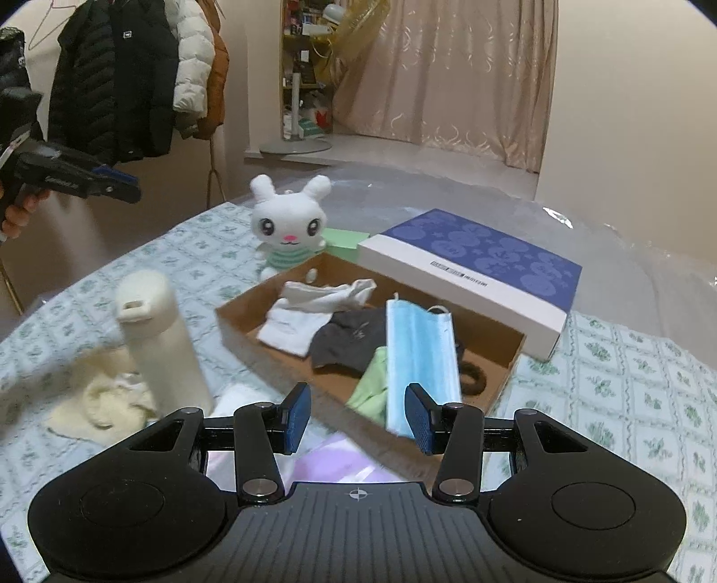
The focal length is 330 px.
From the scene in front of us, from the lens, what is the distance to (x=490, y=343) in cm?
41.6

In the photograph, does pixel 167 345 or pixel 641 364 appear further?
pixel 641 364

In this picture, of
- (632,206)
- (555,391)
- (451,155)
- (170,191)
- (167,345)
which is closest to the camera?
(167,345)

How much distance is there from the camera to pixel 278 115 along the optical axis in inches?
66.86

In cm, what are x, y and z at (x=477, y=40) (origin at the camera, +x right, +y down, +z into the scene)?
(68.0, -153.4, 135.0)

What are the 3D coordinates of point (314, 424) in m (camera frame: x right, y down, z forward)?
(-0.047, 0.126, 0.351)

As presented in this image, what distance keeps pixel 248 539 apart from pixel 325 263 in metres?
0.514

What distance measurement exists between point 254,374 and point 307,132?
1.826 m

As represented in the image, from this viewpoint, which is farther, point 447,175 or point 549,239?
point 447,175

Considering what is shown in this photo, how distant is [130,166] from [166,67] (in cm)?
60.1

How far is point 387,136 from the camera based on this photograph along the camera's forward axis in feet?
6.504

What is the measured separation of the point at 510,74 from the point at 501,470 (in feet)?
6.359

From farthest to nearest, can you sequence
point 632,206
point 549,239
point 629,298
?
point 632,206, point 549,239, point 629,298

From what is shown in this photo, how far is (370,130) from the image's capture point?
2.018 m

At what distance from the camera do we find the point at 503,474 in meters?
0.291

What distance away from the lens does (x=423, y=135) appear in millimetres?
1839

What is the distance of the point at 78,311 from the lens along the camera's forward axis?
47.7cm

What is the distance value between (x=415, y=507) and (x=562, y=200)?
50.71 inches

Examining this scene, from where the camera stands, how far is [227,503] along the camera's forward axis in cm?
5.2

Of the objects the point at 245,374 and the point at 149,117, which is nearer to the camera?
the point at 245,374

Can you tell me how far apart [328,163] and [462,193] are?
2.324 feet

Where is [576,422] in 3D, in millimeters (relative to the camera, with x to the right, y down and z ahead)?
(270, 138, 331)

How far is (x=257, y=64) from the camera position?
1399mm
